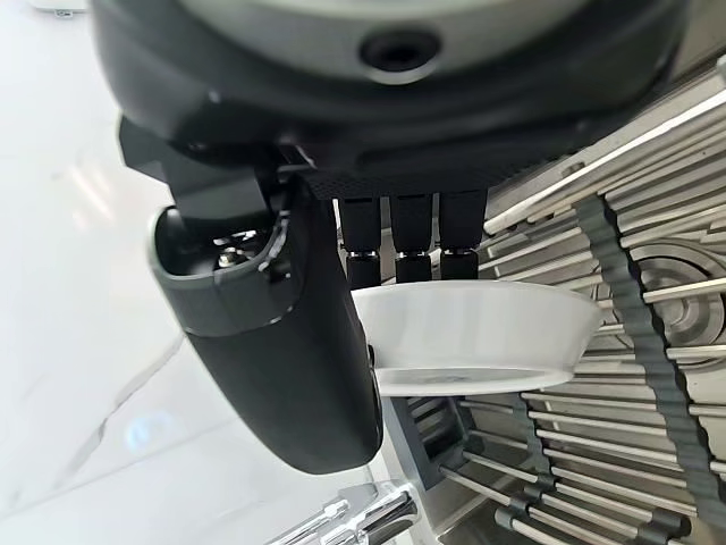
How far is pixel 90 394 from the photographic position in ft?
1.099

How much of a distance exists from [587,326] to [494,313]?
1.53 inches

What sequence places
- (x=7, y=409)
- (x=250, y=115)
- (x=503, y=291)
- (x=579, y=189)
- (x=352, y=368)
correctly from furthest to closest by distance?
(x=7, y=409)
(x=579, y=189)
(x=503, y=291)
(x=352, y=368)
(x=250, y=115)

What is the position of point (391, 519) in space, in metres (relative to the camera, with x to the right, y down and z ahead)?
(0.025, 0.201, 0.296)

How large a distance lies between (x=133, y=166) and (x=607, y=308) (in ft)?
0.656

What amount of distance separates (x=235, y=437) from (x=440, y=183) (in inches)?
14.97

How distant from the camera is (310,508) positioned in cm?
39.2

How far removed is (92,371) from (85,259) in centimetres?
11.4

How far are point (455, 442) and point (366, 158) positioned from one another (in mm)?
300

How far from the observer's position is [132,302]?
36.0cm

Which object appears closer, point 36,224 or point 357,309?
point 357,309

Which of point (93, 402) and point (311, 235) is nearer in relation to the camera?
point (311, 235)

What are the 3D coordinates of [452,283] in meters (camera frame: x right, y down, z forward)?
(0.029, -0.001, 0.110)

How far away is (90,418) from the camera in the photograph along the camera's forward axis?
332 millimetres

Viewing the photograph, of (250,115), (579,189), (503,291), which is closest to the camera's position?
(250,115)

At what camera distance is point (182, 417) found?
1.181 feet

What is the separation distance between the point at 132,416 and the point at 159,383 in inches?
1.48

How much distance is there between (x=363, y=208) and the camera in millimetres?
133

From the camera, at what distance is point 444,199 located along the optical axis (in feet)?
0.405

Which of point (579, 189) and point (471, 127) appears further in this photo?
point (579, 189)

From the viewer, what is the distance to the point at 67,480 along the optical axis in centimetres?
31.8

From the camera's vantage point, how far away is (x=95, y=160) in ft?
1.202

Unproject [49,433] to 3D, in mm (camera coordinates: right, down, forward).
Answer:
(-294, 138, 319)
